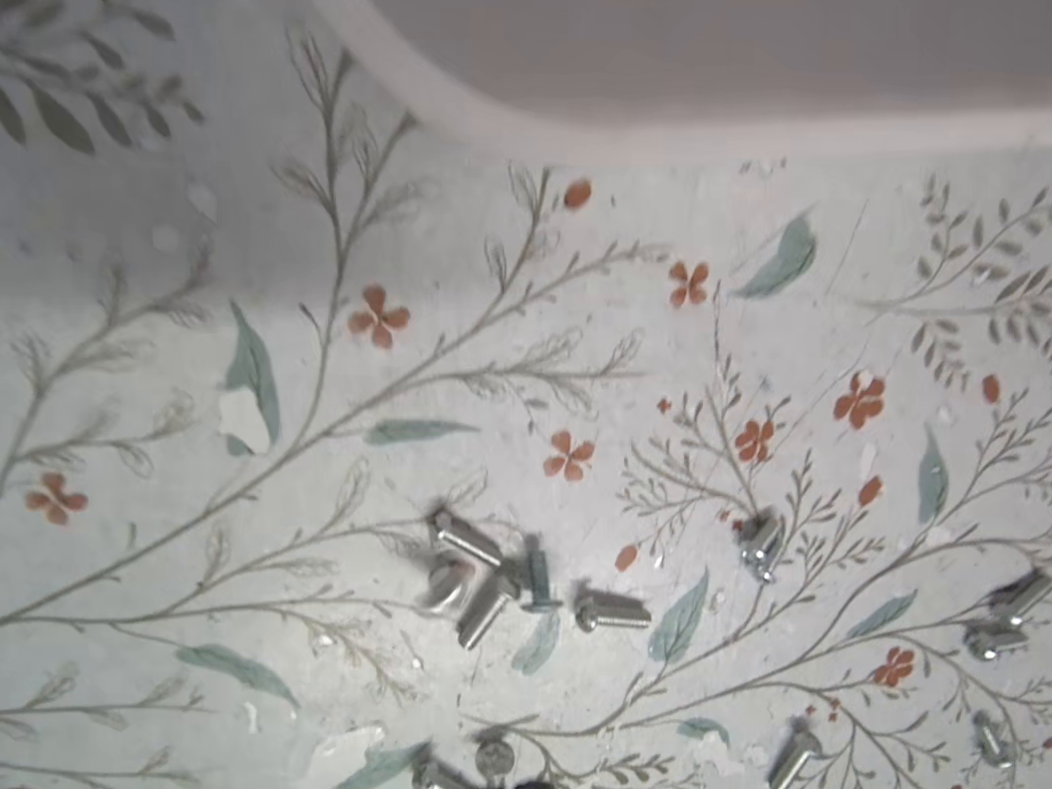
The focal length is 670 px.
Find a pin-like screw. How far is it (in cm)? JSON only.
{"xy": [458, 535], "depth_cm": 18.0}
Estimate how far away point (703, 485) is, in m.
0.20
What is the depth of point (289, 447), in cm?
16.8
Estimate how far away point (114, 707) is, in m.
0.18
